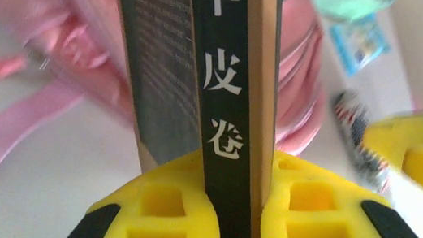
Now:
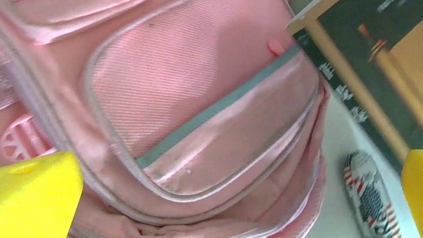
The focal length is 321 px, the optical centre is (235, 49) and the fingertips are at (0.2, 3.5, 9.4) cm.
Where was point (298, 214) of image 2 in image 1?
[304, 122]
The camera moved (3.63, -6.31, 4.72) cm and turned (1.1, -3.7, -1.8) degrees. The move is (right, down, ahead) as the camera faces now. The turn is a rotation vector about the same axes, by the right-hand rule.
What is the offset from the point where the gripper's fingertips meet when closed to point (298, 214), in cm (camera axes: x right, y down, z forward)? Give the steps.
Same point in image 1: (304, 122)
Lens distortion: small
Corrected for the turn = (304, 122) rotated by (-1.1, 3.7, 1.8) degrees = (324, 132)
Parallax in y = 132 - 214 = -82 px
Pixels from centre = 132 - 49 = 83 px
Depth = (focal length · move down - pixels from centre · move ahead) / parallax = (321 · (-6.31) - 83 · 4.72) / (-82) = (-2025.51 - 391.76) / (-82) = -2417.27 / (-82) = 29.5 cm
Right of the camera ≈ 5.8 cm
Down from the camera ≈ 15.4 cm
Offset = (right, down, depth) - fingertips = (5.8, 15.4, 29.5) - (0.2, 3.5, 9.4) = (5.6, 11.9, 20.1) cm
Between the fingers? no
